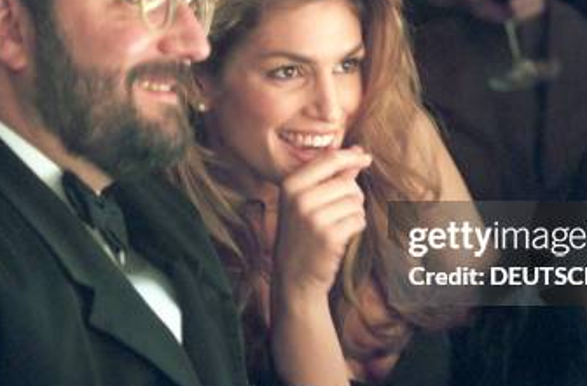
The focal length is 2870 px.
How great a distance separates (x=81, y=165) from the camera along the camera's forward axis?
13.6ft

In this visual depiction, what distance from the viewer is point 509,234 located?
459 centimetres

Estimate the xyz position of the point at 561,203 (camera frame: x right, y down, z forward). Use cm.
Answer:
(43, 2, 462)

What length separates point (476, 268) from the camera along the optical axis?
15.0 ft

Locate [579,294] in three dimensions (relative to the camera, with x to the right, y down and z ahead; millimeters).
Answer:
(455, 161, 4571)

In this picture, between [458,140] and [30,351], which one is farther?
[458,140]

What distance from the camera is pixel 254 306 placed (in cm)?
439

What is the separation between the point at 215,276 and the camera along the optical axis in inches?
170

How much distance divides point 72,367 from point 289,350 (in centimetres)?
50

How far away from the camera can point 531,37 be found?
471 centimetres

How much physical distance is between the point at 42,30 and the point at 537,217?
0.96 metres

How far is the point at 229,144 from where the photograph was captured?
437 centimetres

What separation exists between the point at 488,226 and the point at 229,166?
474 millimetres

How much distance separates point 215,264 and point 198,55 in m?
0.34

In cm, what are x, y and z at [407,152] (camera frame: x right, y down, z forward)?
(18, -6, 448)

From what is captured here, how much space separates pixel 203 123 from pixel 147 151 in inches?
8.5

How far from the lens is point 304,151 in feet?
14.2

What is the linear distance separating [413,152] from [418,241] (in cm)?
14

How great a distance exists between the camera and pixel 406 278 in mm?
4539
